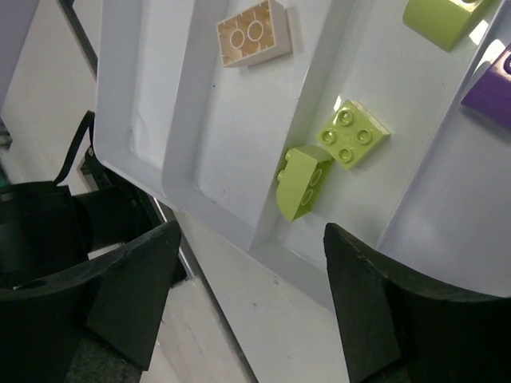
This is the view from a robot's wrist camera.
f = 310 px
Operator: Which side of the fingers is the purple brick on, and how far over?
Robot: Right: 10.6 cm
Operator: How far forward of the tool tip is the purple brick, along the tool axis?
Robot: 4.0 cm
